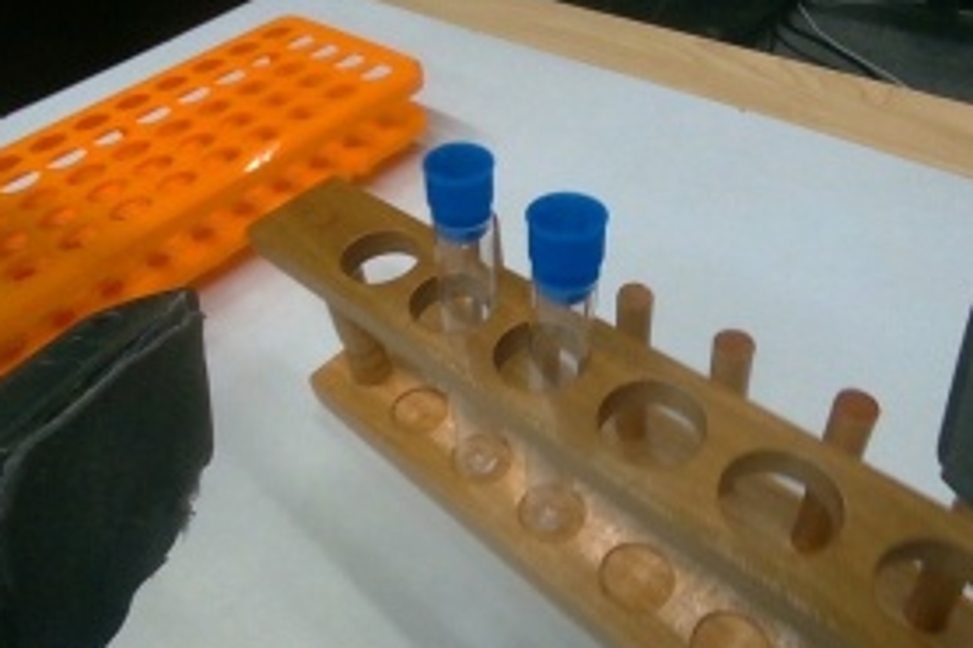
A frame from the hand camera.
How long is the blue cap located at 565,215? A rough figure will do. 2 centimeters
